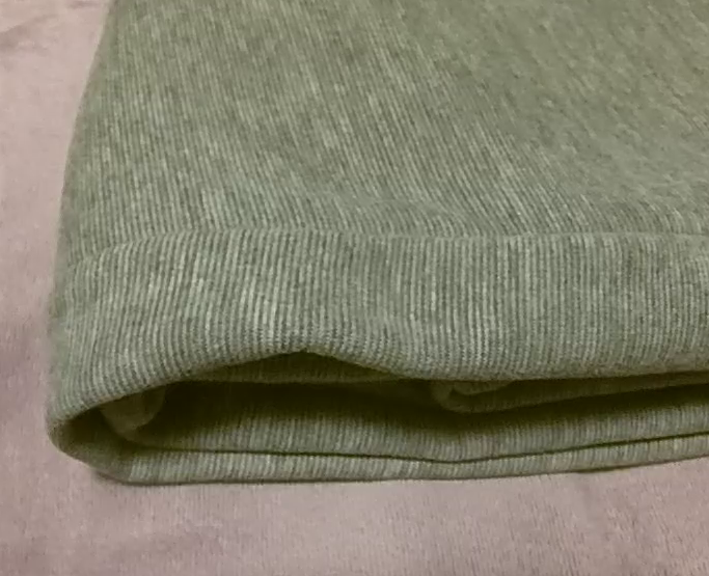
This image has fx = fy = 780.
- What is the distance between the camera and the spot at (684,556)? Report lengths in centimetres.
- Roughly 14.9 centimetres.
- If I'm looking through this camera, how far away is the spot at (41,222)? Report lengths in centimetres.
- Roughly 20.0 centimetres.
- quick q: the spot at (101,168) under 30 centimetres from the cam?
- Yes.
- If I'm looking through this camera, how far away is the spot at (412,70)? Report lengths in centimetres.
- Roughly 18.3 centimetres.
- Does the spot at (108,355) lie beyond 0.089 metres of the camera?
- Yes.
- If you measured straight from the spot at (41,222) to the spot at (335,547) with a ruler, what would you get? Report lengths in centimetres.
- Roughly 12.0 centimetres.
